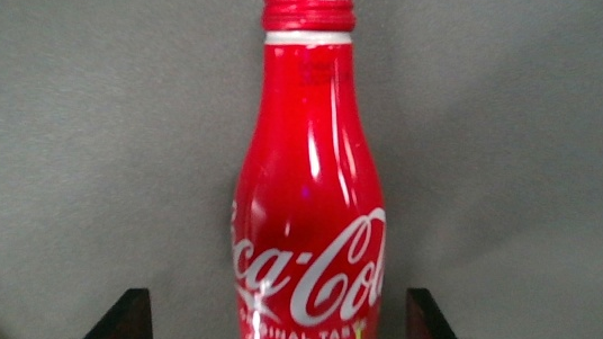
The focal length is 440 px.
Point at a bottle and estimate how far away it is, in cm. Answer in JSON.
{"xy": [307, 217], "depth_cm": 12.0}
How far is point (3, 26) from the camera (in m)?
0.154
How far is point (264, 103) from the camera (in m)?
0.130
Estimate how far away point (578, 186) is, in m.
0.164
